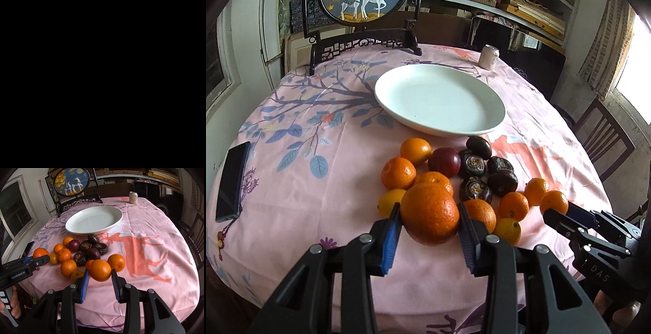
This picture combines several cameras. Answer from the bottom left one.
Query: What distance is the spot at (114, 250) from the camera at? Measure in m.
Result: around 0.218 m
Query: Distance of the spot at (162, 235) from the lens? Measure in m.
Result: around 0.214 m
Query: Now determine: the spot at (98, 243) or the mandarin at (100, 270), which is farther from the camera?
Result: the spot at (98, 243)
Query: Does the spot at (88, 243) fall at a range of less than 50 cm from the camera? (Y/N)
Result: Y
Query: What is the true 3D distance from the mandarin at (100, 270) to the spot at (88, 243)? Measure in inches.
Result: around 5.3 in
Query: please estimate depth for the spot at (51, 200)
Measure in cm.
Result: around 112.1 cm
